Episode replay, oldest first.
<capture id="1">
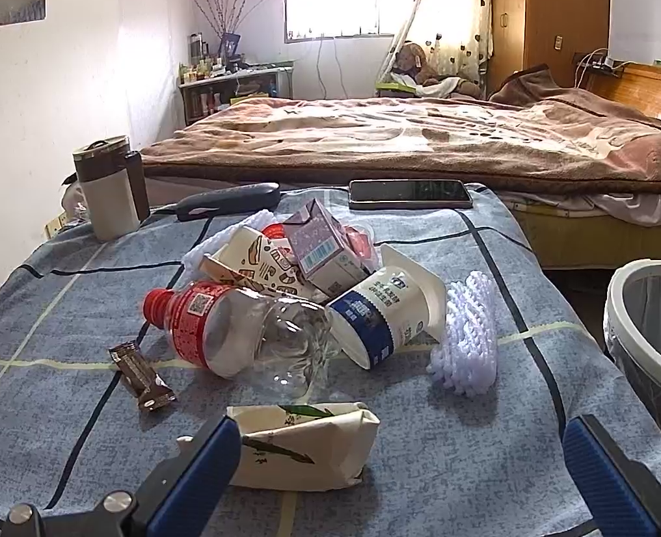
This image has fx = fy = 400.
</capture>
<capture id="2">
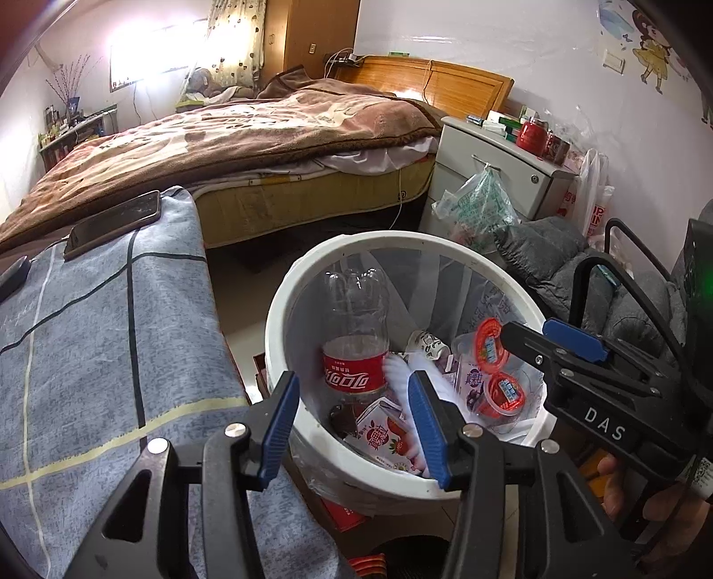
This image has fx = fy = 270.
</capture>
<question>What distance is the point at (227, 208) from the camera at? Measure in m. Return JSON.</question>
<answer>{"result_m": 0.610}</answer>
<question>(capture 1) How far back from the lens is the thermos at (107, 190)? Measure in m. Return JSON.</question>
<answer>{"result_m": 0.469}</answer>
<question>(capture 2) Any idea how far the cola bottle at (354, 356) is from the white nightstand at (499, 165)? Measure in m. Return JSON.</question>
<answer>{"result_m": 0.697}</answer>
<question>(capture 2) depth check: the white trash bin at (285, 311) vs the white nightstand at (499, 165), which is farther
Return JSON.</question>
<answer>{"result": "white nightstand"}</answer>
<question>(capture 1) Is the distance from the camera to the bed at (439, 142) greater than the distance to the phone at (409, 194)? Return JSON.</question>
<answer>{"result": true}</answer>
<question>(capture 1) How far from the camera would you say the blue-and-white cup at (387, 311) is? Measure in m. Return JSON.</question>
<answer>{"result_m": 0.240}</answer>
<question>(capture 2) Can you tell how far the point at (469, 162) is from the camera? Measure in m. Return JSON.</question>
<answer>{"result_m": 0.675}</answer>
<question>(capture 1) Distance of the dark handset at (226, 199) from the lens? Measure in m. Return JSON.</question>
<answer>{"result_m": 0.515}</answer>
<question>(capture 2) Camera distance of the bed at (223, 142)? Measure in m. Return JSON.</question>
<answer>{"result_m": 0.672}</answer>
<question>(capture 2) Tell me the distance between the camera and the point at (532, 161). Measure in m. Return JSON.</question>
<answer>{"result_m": 0.508}</answer>
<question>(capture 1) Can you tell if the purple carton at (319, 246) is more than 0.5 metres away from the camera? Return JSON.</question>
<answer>{"result": false}</answer>
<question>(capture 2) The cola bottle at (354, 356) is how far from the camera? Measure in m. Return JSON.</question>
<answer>{"result_m": 0.222}</answer>
